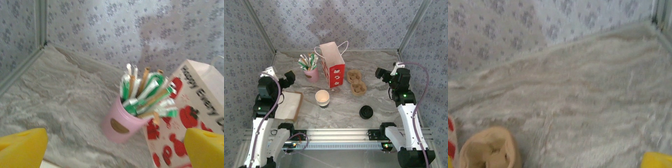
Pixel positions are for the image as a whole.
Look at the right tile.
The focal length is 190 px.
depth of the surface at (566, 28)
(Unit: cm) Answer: About 58.3 centimetres.
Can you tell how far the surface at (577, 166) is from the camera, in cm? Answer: About 35.6 centimetres.
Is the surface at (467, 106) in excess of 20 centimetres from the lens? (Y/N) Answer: Y.
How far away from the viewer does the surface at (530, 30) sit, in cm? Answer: About 56.7 centimetres.
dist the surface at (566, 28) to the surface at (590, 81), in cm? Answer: About 19.8 centimetres.
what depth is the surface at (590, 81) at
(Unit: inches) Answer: About 18.8 inches.
